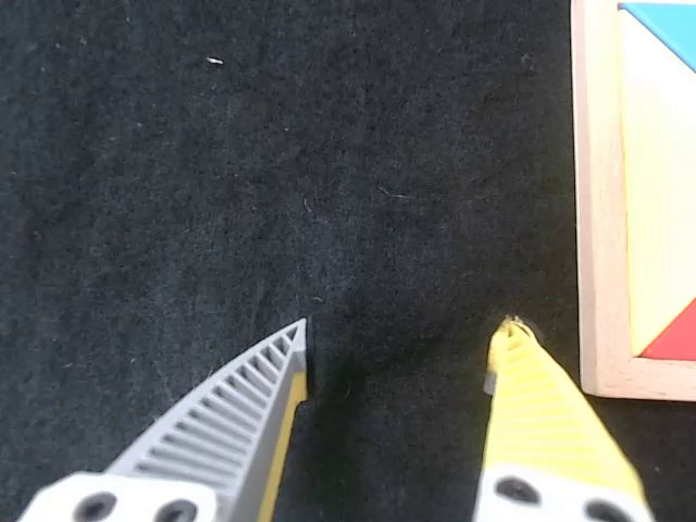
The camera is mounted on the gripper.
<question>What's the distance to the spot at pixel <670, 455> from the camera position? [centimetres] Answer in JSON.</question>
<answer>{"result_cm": 13.0}</answer>
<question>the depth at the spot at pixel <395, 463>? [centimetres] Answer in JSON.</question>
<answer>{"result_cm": 13.1}</answer>
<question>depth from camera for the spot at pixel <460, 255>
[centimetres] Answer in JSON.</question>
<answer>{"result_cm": 13.6}</answer>
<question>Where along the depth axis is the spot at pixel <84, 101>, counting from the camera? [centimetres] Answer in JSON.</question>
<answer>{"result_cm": 14.4}</answer>
